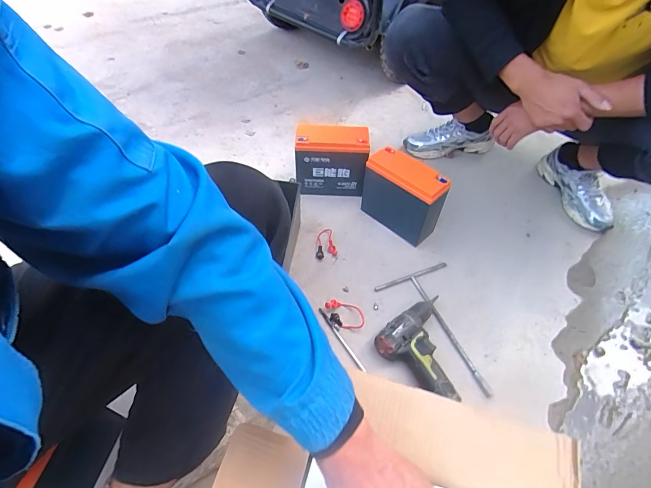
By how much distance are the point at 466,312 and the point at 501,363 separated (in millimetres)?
120

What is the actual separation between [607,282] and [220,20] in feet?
6.812

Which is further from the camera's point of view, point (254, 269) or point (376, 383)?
point (376, 383)

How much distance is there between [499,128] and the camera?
0.859 m

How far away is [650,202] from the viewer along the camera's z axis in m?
1.088

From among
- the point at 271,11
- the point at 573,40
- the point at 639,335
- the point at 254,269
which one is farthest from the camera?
the point at 271,11

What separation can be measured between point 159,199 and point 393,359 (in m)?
0.568

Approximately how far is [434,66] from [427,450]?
77.7 cm

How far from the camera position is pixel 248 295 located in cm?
30.1

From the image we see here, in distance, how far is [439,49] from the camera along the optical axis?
2.676ft

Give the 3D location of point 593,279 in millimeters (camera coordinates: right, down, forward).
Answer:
(655, 86, 900)

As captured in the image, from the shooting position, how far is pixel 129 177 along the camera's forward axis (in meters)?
0.252

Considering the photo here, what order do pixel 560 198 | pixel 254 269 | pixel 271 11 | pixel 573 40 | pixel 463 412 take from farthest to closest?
1. pixel 271 11
2. pixel 560 198
3. pixel 573 40
4. pixel 463 412
5. pixel 254 269

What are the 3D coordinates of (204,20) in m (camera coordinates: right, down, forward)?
(-0.662, -1.225, 2.015)

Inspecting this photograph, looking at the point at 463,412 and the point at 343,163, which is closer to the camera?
the point at 463,412

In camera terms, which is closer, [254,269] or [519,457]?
[254,269]

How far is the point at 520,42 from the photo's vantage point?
2.508 ft

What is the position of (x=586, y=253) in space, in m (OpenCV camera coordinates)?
(0.678, 0.026, 0.957)

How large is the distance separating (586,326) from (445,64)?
0.659 metres

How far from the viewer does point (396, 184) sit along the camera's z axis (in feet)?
2.795

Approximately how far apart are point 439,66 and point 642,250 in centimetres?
74.2

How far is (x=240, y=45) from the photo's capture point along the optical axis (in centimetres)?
171.6

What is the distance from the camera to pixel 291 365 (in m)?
0.320
